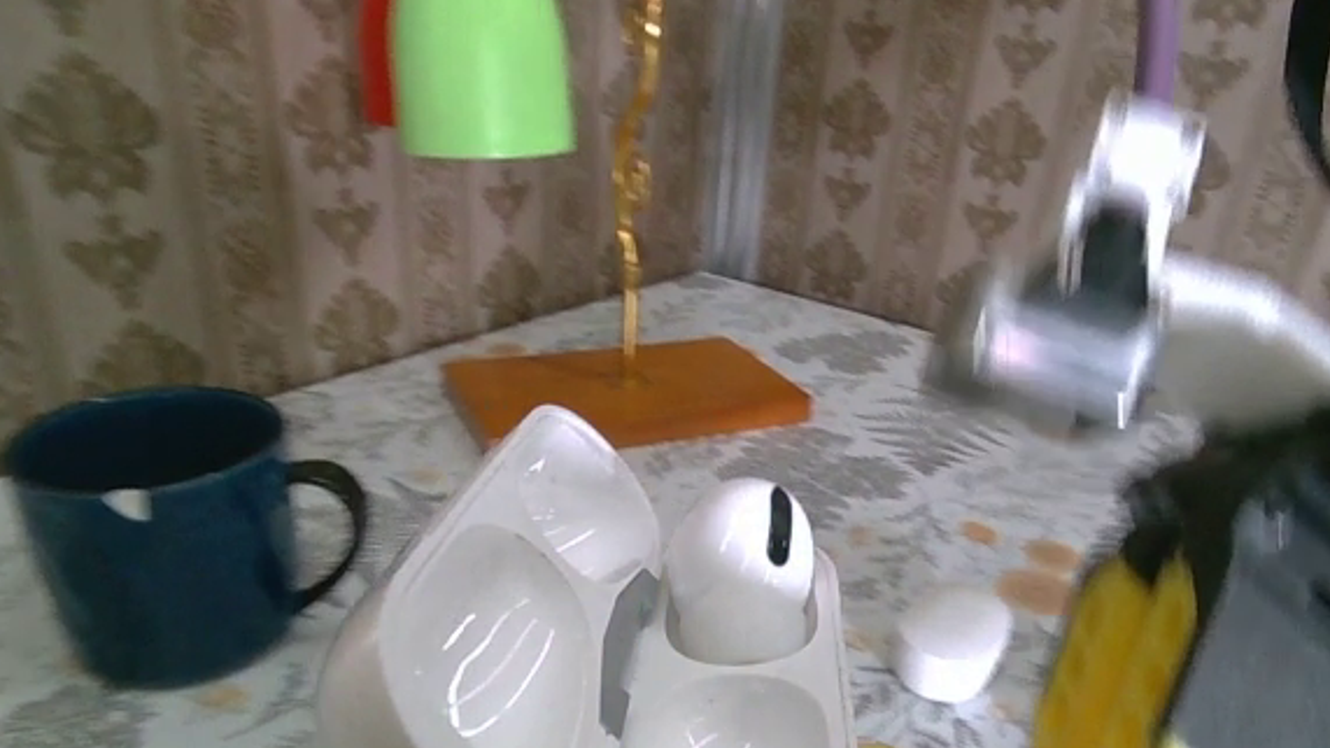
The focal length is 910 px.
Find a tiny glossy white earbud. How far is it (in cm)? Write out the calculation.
Location: (741, 553)
Edge pixels: (665, 572), (814, 572)
Size in the image = 814 - 665 = 149 px
True size ≈ 1.5 cm
Distance from the camera = focal length × true size / size in the image = 910 × 1.5 / 149 = 9.2 cm
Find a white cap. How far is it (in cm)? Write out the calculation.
Location: (953, 634)
Edge pixels: (902, 620), (998, 663)
Size in the image = √((998 - 902)² + (663 - 620)²) = 105 px
True size ≈ 4.0 cm
Distance from the camera = focal length × true size / size in the image = 910 × 4.0 / 105 = 34.7 cm
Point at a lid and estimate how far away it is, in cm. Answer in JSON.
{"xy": [518, 600], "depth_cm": 7.1}
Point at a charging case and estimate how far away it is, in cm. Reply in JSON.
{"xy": [513, 709], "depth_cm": 6.2}
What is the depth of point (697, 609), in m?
0.086
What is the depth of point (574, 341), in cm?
70.2
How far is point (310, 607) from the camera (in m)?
0.380
